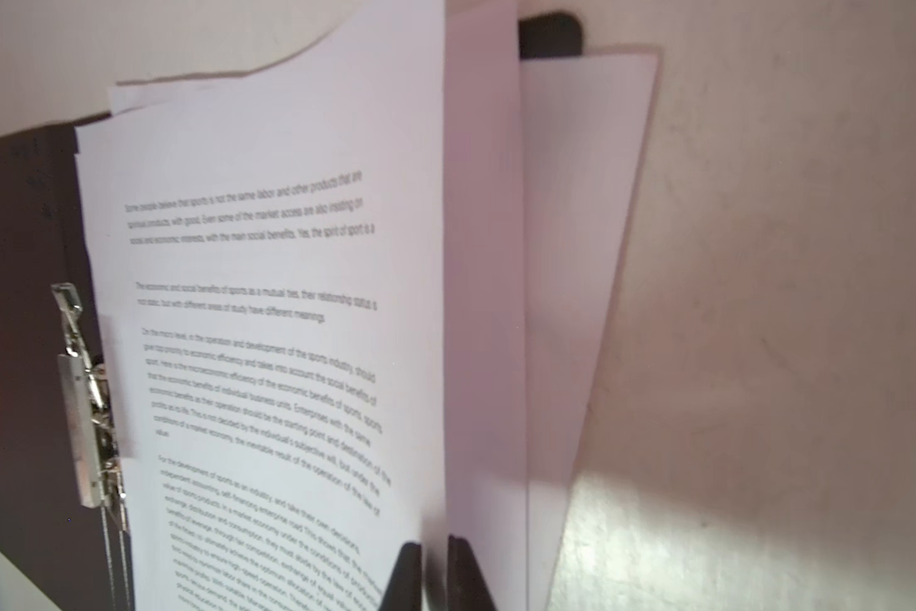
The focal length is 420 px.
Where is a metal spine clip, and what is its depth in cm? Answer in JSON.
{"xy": [84, 376], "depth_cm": 21.5}
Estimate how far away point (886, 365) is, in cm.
7.7
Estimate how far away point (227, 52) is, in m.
0.14
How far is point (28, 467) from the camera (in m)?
0.30
